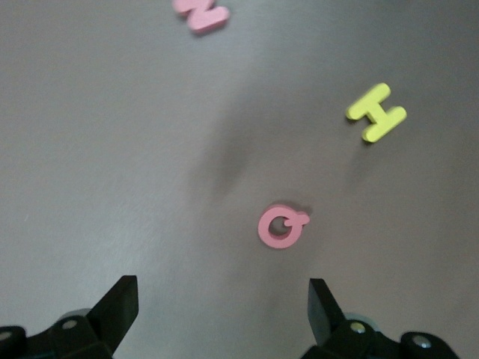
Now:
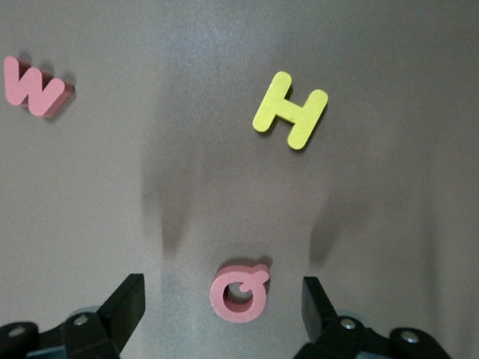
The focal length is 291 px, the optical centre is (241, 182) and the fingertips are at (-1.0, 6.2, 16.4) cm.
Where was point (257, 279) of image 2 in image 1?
[300, 220]
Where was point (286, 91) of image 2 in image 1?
[381, 98]
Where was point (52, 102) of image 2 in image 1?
[209, 23]
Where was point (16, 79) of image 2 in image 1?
out of view
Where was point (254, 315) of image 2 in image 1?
[286, 245]
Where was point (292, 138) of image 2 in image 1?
[369, 132]
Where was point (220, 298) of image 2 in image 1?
[267, 224]
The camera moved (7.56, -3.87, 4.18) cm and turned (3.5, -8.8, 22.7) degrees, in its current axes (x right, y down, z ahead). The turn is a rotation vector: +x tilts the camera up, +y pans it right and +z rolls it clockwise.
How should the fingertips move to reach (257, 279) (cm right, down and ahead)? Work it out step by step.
Same point in image 1: (300, 220)
Lens distortion: small
Without the rotation = (300, 220) rotated by (-3.5, 8.8, -22.7) degrees = (362, 204)
Parallax in x = 362 - 257 = 105 px
Pixels from centre = 362 - 241 = 121 px
Depth = (focal length × move right - pixels from centre × move ahead) / parallax = (291 × 7.56 - 121 × 4.18) / 105 = (2199.96 - 505.78) / 105 = 1694.18 / 105 = 16.1 cm
Right of the camera = (x - centre x) × depth / focal length = (257 - 241) × 16.1 / 291 = 0.9 cm
Down from the camera = (y - centre y) × depth / focal length = (279 - 182) × 16.1 / 291 = 5.4 cm
Offset = (right, down, depth) - fingertips = (0.9, 5.4, 16.1) - (-1.0, 6.2, 16.4) = (1.9, -0.8, -0.3) cm
Between the fingers? yes
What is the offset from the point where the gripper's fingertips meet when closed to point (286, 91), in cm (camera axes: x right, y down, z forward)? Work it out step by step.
Same point in image 1: (381, 98)
Lens distortion: small
Without the rotation = (381, 98) rotated by (-3.5, 8.8, -22.7) degrees = (392, 52)
Parallax in x = 392 - 286 = 106 px
Pixels from centre = 392 - 241 = 151 px
Depth = (focal length × move right - pixels from centre × move ahead) / parallax = (291 × 7.56 - 151 × 4.18) / 106 = (2199.96 - 631.18) / 106 = 1568.78 / 106 = 14.8 cm
Right of the camera = (x - centre x) × depth / focal length = (286 - 241) × 14.8 / 291 = 2.3 cm
Down from the camera = (y - centre y) × depth / focal length = (91 - 182) × 14.8 / 291 = -4.6 cm
Offset = (right, down, depth) - fingertips = (2.3, -4.6, 14.8) - (-1.0, 6.2, 16.4) = (3.3, -10.8, -1.6) cm
Between the fingers? no
